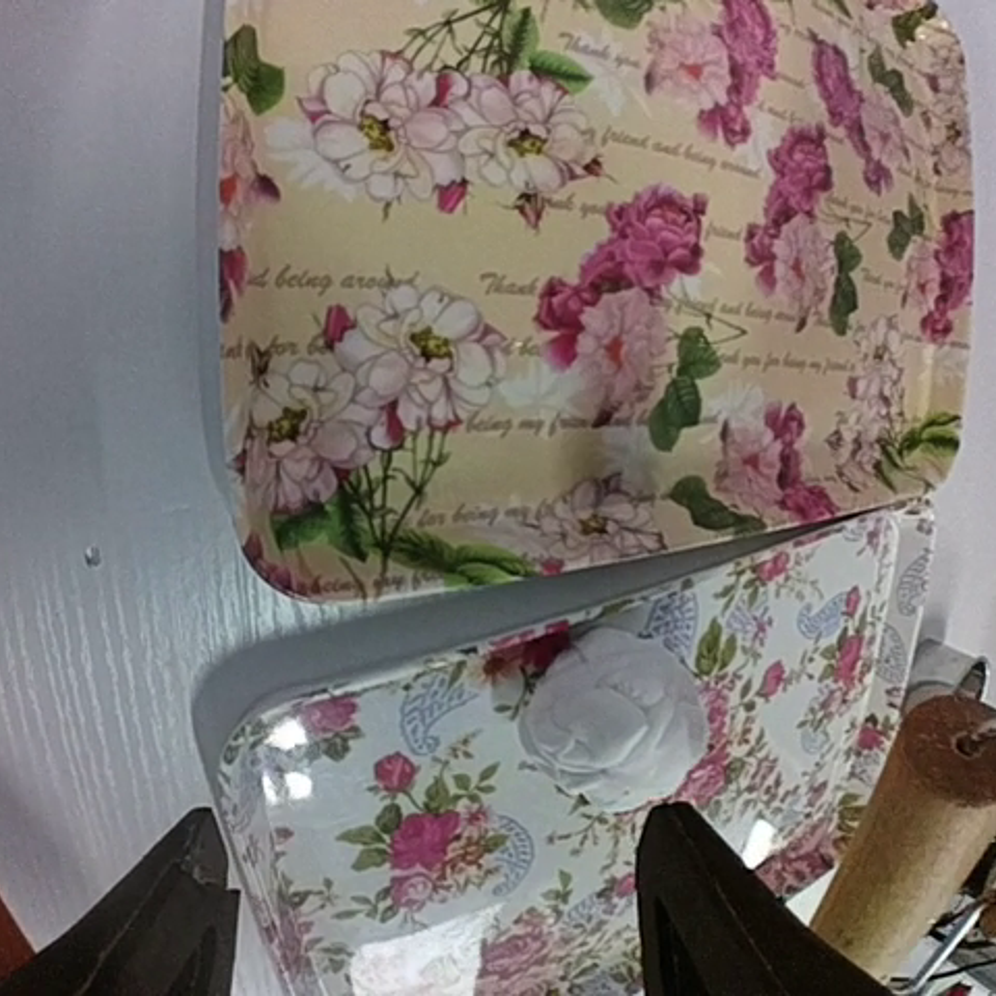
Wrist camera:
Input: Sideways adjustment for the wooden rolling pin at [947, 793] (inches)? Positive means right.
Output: 3
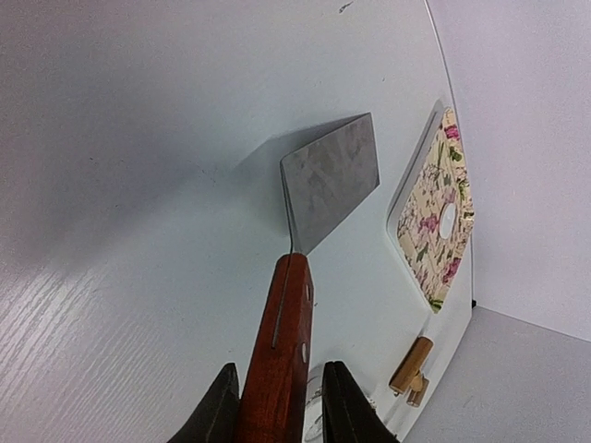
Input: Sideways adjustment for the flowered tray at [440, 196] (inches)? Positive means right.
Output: 8
